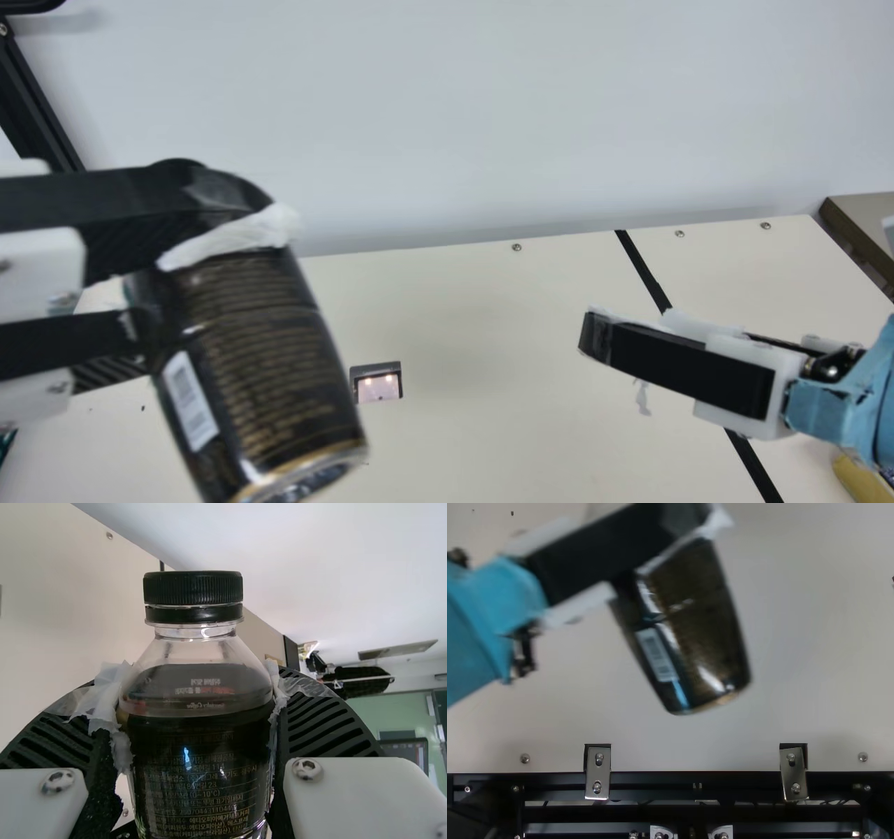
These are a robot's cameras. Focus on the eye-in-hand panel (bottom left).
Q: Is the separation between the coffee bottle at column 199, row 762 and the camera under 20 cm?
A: yes
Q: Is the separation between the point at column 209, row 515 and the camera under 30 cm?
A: no
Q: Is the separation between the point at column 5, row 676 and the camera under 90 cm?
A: yes
